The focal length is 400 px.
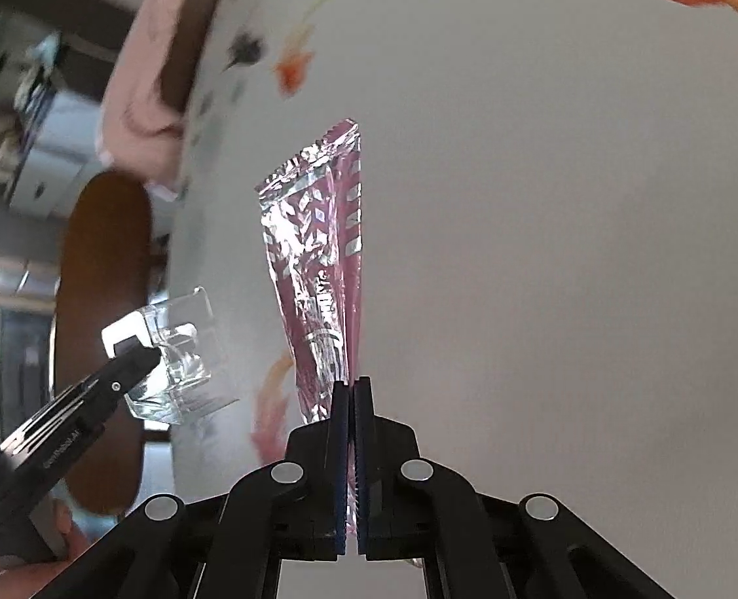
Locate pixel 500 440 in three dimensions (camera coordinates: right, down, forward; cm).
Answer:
(6.6, 7.0, 18.3)

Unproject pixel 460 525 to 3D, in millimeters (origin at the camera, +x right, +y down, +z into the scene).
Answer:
(17, 41, 64)

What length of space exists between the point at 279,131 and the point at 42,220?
1668mm

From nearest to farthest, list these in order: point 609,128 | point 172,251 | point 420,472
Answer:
1. point 420,472
2. point 609,128
3. point 172,251

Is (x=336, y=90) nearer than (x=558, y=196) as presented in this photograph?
No

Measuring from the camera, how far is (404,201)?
0.765ft

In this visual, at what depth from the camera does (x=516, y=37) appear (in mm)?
199

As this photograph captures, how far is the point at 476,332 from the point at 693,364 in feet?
0.368

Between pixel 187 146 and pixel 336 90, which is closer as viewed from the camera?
pixel 336 90

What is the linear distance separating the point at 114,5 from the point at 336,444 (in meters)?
1.234

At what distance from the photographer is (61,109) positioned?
2.258 feet

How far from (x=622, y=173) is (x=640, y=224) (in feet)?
0.091

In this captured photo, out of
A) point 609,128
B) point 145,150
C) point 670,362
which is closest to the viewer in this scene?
point 670,362

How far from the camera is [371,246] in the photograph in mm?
242

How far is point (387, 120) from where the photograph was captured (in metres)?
0.248

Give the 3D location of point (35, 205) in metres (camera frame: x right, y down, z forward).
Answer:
(-1.323, -0.373, 1.157)

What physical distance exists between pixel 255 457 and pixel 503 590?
10.39 inches

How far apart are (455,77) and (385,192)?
0.088 m

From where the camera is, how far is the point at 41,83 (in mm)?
640

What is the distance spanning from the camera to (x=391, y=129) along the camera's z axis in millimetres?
244

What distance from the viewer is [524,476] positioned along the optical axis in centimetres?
17.3

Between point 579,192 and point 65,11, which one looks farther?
point 65,11

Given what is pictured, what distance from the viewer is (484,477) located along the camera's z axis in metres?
0.184
